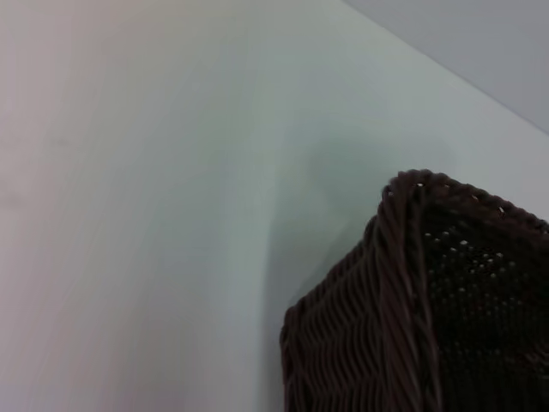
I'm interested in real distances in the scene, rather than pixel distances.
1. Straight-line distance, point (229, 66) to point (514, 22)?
248 millimetres.
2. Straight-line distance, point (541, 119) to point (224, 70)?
346 millimetres.
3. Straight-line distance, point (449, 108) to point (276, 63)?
184 millimetres.
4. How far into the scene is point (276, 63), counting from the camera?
383 millimetres.
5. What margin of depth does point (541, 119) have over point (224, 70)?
172 millimetres.
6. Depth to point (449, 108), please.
476 millimetres.
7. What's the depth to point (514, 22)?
434 millimetres.
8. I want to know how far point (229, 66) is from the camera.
357 millimetres.
